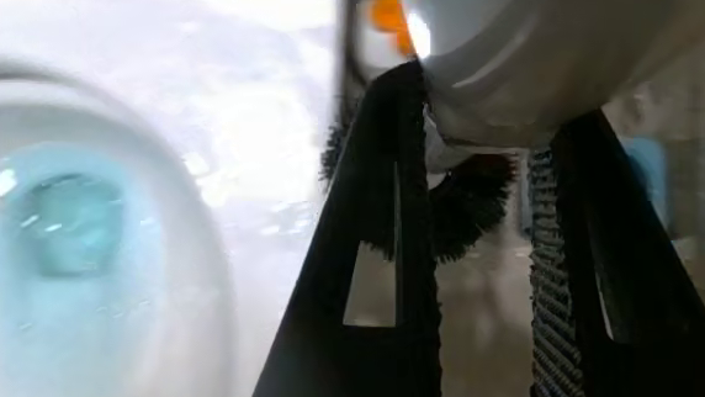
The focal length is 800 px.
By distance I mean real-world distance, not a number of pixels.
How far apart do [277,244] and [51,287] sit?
25.1cm

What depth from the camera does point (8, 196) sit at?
1.936ft

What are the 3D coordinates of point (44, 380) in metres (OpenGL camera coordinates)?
(-0.220, -0.129, -0.598)

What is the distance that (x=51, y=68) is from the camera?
432 millimetres

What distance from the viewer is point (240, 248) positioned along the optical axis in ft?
1.471

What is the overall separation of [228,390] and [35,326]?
6.89 inches

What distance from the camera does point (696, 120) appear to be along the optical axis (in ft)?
2.741

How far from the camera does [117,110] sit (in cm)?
43.9

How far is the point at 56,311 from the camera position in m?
0.614

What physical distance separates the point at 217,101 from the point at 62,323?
26.4 cm

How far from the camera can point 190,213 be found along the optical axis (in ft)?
1.701

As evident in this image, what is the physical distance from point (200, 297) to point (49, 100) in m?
0.172

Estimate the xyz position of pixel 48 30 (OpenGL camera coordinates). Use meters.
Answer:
(-0.162, 0.091, -0.430)

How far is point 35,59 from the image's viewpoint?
432 millimetres

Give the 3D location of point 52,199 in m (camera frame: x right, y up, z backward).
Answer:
(-0.223, 0.001, -0.612)

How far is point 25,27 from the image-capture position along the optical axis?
429mm

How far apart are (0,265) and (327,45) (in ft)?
1.037

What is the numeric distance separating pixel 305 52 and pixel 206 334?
8.39 inches
